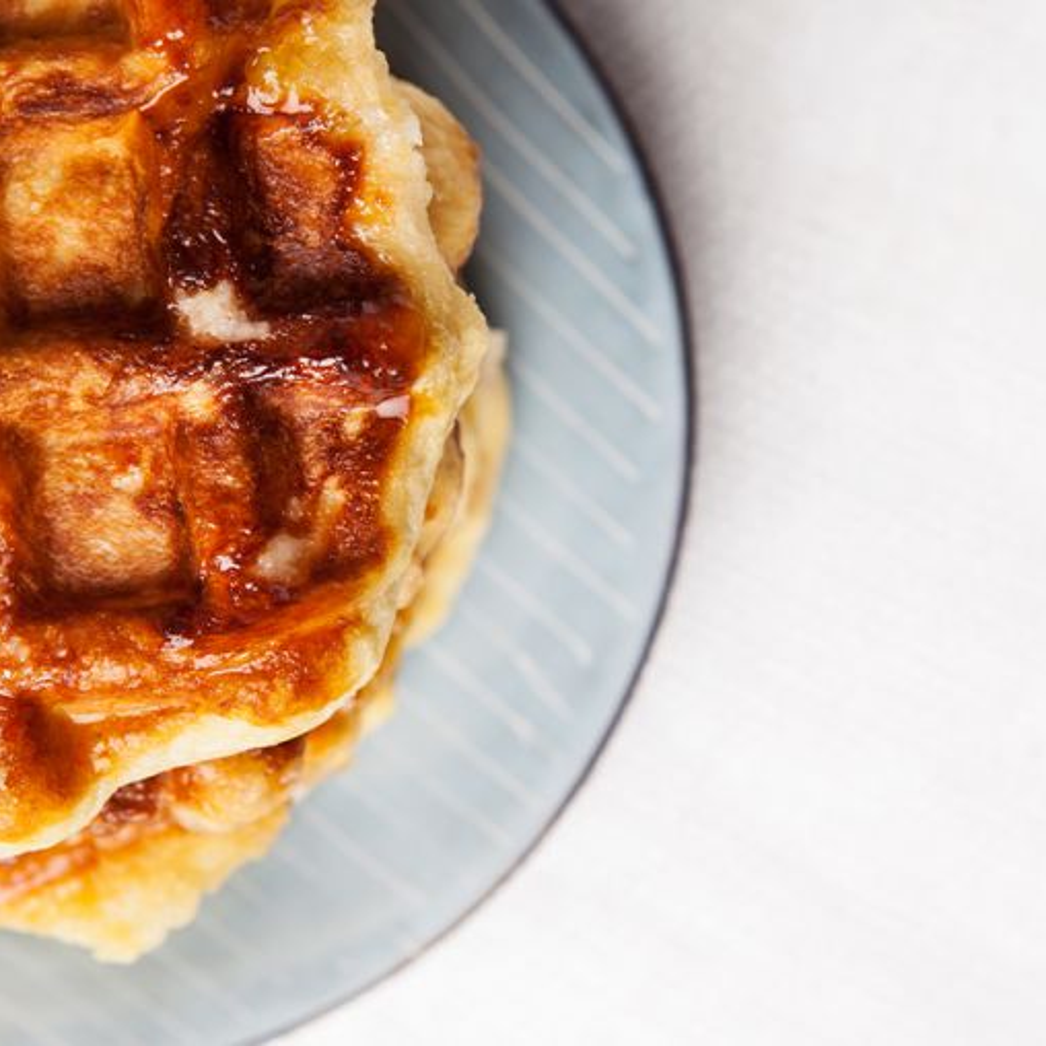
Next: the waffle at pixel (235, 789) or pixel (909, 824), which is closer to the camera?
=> the waffle at pixel (235, 789)
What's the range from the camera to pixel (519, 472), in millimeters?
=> 270 mm
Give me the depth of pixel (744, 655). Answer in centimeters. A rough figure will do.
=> 29 cm
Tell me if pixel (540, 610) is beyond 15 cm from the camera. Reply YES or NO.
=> YES
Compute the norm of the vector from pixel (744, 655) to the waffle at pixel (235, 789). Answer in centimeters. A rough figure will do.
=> 7 cm
